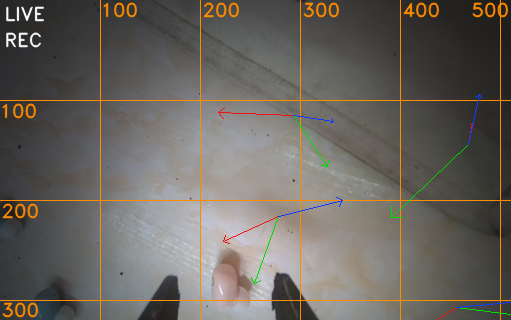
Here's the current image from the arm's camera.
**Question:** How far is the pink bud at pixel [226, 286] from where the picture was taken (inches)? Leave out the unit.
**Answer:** 5.7

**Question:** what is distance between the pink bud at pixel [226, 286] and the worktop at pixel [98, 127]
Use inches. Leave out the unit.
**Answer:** 4.7

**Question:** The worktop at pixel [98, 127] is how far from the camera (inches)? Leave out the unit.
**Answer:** 5.7

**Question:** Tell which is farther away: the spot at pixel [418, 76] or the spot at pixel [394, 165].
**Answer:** spot at pixel [394, 165]

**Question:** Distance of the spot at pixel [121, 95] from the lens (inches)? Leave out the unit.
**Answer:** 5.6

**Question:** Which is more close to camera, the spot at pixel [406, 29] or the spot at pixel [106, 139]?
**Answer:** spot at pixel [406, 29]

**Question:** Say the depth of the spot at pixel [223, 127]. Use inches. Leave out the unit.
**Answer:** 5.7

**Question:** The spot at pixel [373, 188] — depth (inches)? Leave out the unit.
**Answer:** 5.8

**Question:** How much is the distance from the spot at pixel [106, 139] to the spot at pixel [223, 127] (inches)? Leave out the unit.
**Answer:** 3.0

